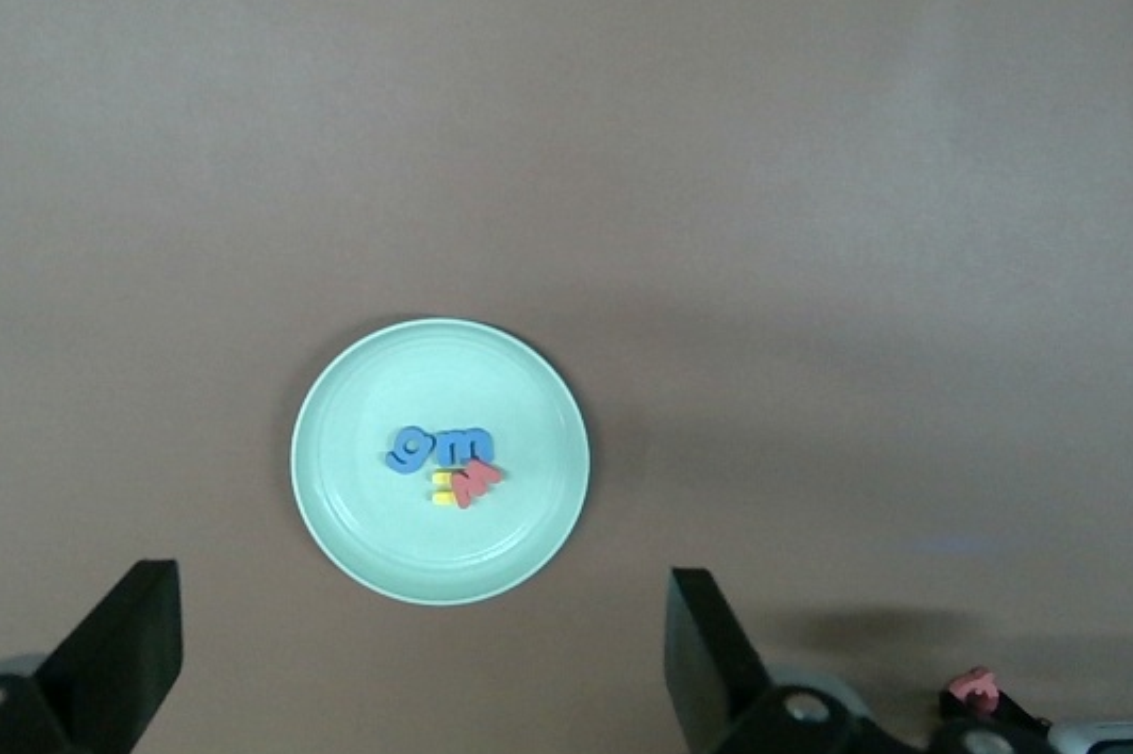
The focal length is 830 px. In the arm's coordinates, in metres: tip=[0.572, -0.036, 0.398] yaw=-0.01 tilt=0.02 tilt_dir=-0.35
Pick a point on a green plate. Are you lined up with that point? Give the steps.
Green plate: pixel (431, 373)
Going straight down, the gripper lands at: (452, 335)
Gap right in the image ≈ -0.015 m
Gap up in the image ≈ -0.027 m
Image right, in the arm's axes = (cos(yaw), sin(yaw)) = (cos(-0.01), sin(-0.01)) = (1.000, -0.010)
Image up, in the arm's axes = (-sin(yaw), cos(yaw)) = (0.010, 1.000)
Move = gap right × image right + gap up × image up = -0.015 × (1.000, -0.010) + (-0.027) × (0.010, 1.000) = (-0.015, -0.027) m
New position = tip + move = (0.572, -0.036) + (-0.015, -0.027) = (0.557, -0.063) m
Length of the move = √((-0.015)² + (-0.027)²) = 0.031 m
Lined up (within 0.02 m)? 0.031 ≥ 0.02, so no
